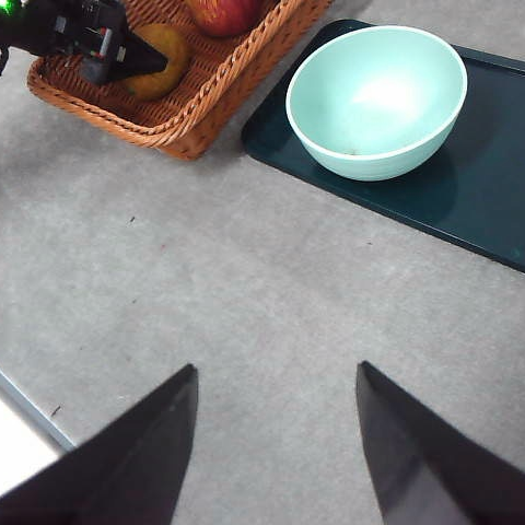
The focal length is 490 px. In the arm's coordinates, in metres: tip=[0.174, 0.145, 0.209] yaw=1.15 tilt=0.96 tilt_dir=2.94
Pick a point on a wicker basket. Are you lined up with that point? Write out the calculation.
Wicker basket: at (182, 123)
Where the gripper would land, going straight down: (370, 484)
Gap right in the picture ~ -0.107 m
Gap up in the picture ~ 0.236 m
Picture right, in the arm's axes = (cos(yaw), sin(yaw)) = (cos(1.15), sin(1.15)) = (0.408, 0.913)
Picture up, in the arm's axes = (-sin(yaw), cos(yaw)) = (-0.913, 0.408)
Move = gap right * picture right + gap up * picture up = -0.107 * (0.408, 0.913) + 0.236 * (-0.913, 0.408) = (-0.259, -0.001) m
Target = tip + move = (0.174, 0.145) + (-0.259, -0.001) = (-0.085, 0.144) m
Distance to move = sqrt((-0.259)**2 + (-0.001)**2) = 0.259 m
Lined up (within 0.02 m)? 0.259 >= 0.02, so no
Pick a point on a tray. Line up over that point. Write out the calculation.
Tray: at (514, 190)
Where the gripper would land, going straight down: (370, 484)
Gap right in the picture ~ 0.113 m
Gap up in the picture ~ 0.180 m
Picture right, in the arm's axes = (cos(yaw), sin(yaw)) = (cos(1.15), sin(1.15)) = (0.408, 0.913)
Picture up, in the arm's axes = (-sin(yaw), cos(yaw)) = (-0.913, 0.408)
Move = gap right * picture right + gap up * picture up = 0.113 * (0.408, 0.913) + 0.180 * (-0.913, 0.408) = (-0.118, 0.177) m
Target = tip + move = (0.174, 0.145) + (-0.118, 0.177) = (0.056, 0.322) m
Distance to move = sqrt((-0.118)**2 + 0.177**2) = 0.213 m
Lined up before moving (within 0.02 m)? 0.213 >= 0.02, so no
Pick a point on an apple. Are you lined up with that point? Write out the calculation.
Apple: at (220, 19)
Where the gripper would land, going straight down: (370, 484)
Gap right in the picture ~ -0.090 m
Gap up in the picture ~ 0.370 m
Picture right, in the arm's axes = (cos(yaw), sin(yaw)) = (cos(1.15), sin(1.15)) = (0.408, 0.913)
Picture up, in the arm's axes = (-sin(yaw), cos(yaw)) = (-0.913, 0.408)
Move = gap right * picture right + gap up * picture up = -0.090 * (0.408, 0.913) + 0.370 * (-0.913, 0.408) = (-0.375, 0.069) m
Target = tip + move = (0.174, 0.145) + (-0.375, 0.069) = (-0.201, 0.214) m
Distance to move = sqrt((-0.375)**2 + 0.069**2) = 0.381 m
Lined up (within 0.02 m)? 0.381 >= 0.02, so no
